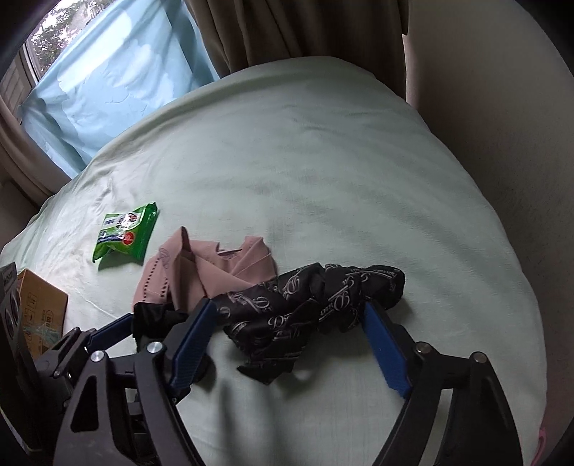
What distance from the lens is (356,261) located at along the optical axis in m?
0.148

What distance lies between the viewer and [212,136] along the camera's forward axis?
1.032ft

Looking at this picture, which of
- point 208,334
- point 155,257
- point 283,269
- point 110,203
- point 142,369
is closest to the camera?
point 142,369

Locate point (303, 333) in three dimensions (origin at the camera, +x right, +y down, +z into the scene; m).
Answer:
(0.009, 0.046, 0.109)

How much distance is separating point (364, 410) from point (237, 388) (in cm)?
8.2

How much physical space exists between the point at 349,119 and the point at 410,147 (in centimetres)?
9.3

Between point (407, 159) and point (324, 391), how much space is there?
21.3 centimetres

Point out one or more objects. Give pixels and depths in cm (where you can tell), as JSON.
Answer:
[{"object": "cardboard box", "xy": [39, 308]}, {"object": "patterned black scarf", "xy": [312, 305], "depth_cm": 10.7}]

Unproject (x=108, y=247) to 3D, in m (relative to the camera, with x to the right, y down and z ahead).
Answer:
(-0.233, 0.003, 0.218)

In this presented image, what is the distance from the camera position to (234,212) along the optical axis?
0.204m

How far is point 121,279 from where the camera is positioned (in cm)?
20.6

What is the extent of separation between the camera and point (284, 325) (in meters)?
0.107

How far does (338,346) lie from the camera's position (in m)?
0.122

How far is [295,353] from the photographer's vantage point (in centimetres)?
10.9

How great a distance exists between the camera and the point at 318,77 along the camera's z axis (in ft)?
1.087

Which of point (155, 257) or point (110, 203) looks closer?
point (155, 257)

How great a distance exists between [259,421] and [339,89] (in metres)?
0.439

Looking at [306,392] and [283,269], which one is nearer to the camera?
[306,392]
